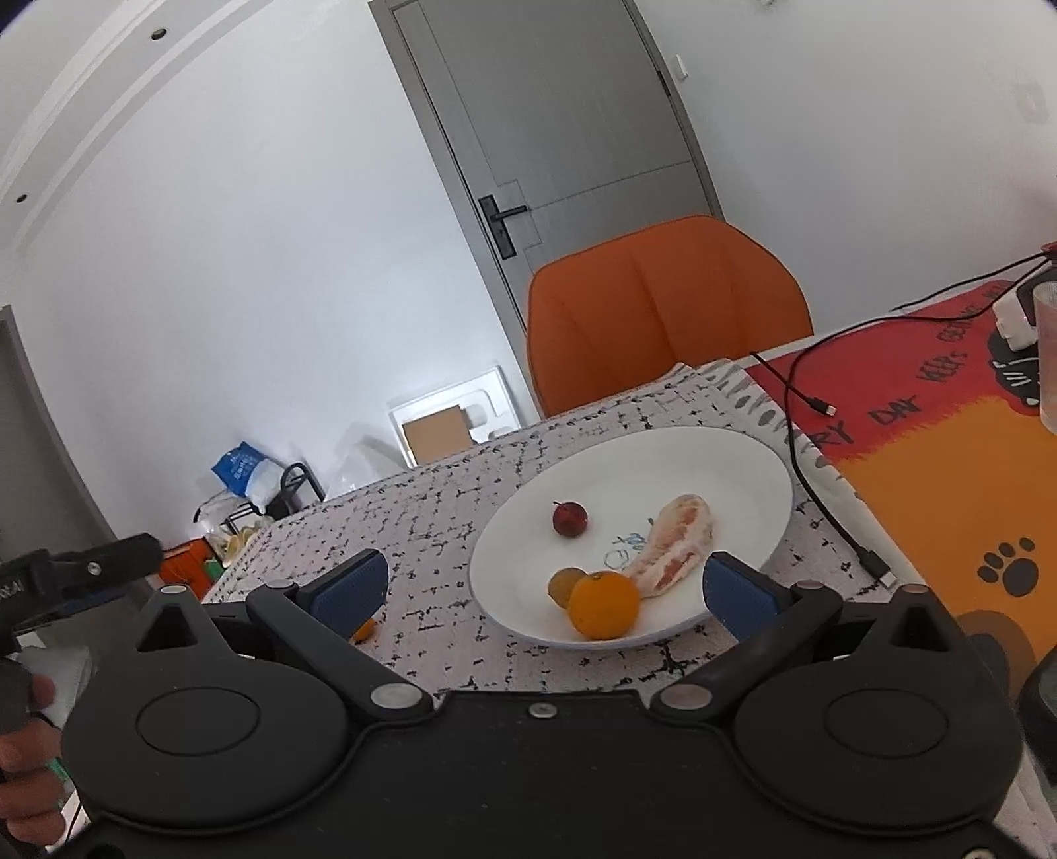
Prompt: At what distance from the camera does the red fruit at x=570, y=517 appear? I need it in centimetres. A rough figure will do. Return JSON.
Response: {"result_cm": 34}

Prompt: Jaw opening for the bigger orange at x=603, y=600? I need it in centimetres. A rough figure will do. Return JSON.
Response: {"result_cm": 4}

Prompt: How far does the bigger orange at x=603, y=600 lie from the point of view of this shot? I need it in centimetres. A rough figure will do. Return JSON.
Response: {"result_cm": 24}

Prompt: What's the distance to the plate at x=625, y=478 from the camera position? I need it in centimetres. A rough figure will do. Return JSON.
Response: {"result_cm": 37}

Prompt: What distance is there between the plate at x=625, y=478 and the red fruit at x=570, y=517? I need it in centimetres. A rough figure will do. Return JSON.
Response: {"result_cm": 6}

